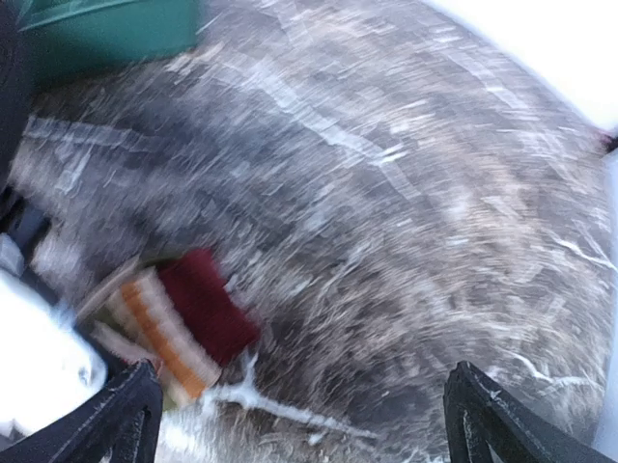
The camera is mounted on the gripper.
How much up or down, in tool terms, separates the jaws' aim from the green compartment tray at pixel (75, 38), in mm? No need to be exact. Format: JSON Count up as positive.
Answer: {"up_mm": 148}
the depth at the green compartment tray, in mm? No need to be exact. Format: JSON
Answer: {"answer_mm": 203}
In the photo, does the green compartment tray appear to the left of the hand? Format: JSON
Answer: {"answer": true}
